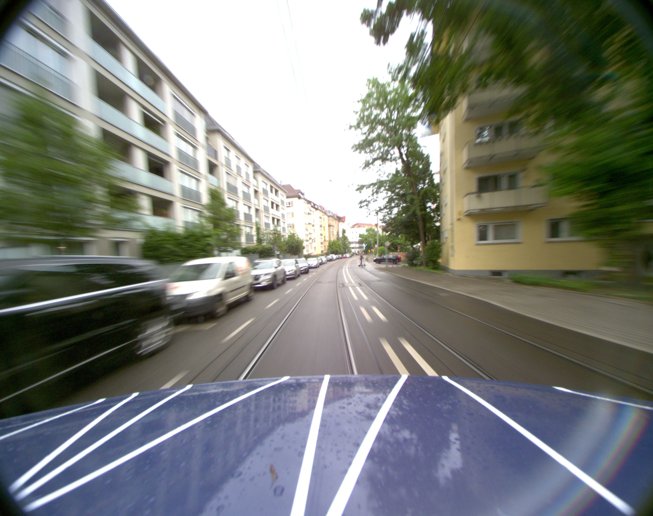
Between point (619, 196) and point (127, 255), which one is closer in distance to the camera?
point (619, 196)

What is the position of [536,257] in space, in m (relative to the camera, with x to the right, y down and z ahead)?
(12.11, -0.16, 13.27)

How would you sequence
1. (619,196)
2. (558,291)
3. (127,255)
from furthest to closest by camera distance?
(127,255) > (558,291) > (619,196)

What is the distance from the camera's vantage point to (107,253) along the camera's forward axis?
11710 millimetres

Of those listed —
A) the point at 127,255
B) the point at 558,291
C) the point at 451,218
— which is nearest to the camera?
the point at 558,291

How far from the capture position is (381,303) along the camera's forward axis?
27.6 feet

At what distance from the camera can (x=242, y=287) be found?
848cm

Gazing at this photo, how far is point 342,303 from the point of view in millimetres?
8588

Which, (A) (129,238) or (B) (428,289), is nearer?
(B) (428,289)

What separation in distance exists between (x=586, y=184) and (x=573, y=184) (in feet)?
1.02

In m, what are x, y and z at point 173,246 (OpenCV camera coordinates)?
(-8.60, -0.79, 12.76)

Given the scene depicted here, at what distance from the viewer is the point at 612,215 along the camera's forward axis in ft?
22.4

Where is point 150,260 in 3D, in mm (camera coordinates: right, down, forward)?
(-9948, 14, 12866)

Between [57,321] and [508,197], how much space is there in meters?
16.8

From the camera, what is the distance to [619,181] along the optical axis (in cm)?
675

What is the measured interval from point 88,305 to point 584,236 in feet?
42.6

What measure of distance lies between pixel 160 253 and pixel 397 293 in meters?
12.8

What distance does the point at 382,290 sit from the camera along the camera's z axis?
1184 cm

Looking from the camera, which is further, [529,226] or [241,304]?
[529,226]

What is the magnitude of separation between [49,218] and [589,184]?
53.3 feet

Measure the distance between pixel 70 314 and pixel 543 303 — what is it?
11.3 metres

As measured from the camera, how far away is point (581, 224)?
7794 millimetres

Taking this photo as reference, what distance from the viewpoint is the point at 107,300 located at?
11.2ft
